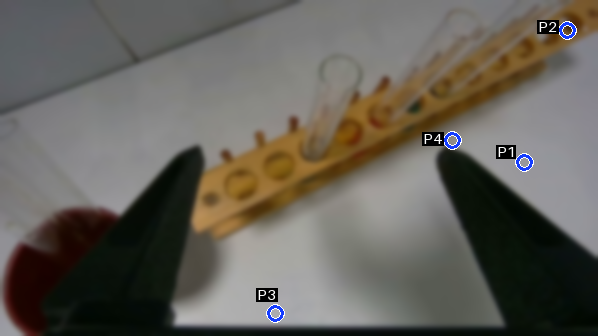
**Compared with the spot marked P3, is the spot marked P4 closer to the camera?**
Nope

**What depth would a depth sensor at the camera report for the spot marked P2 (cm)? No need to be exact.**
Approximately 28 centimeters

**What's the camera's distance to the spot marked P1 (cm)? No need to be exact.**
Approximately 32 centimeters

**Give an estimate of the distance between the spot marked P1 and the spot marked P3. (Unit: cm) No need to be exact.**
Approximately 31 centimeters

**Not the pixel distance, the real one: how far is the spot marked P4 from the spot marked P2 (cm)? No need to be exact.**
Approximately 14 centimeters

